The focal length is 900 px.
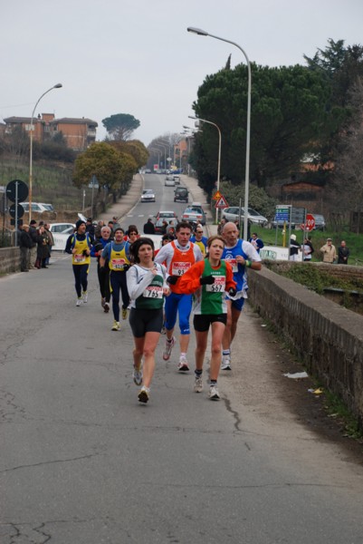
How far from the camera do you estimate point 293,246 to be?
1420 inches

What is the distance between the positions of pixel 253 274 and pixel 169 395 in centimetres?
1222

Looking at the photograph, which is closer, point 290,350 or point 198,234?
point 290,350

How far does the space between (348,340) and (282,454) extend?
196 cm

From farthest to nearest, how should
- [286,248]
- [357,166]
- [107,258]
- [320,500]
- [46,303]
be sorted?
[357,166]
[286,248]
[46,303]
[107,258]
[320,500]

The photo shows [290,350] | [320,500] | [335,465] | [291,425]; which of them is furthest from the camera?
[290,350]

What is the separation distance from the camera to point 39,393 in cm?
940

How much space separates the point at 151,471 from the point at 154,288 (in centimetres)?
322

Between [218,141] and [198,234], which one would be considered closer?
[198,234]

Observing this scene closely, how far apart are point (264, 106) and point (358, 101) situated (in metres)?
12.5

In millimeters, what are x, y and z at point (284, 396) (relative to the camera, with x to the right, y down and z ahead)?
(1168, 1409, 10148)

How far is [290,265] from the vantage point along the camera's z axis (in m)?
26.7

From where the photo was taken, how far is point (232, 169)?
243 feet

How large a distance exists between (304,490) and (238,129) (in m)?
63.1

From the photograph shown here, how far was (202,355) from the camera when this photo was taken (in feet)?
32.9

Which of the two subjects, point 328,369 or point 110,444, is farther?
point 328,369

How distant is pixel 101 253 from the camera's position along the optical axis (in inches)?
650

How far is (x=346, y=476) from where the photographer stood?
667cm

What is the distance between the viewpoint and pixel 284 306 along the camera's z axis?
14.4 m

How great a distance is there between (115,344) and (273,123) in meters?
55.4

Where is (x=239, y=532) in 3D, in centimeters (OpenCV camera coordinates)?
(33, 149, 515)

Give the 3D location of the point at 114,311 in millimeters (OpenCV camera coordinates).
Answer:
(-1175, 690, 15719)

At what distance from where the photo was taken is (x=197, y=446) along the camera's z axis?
7309 millimetres
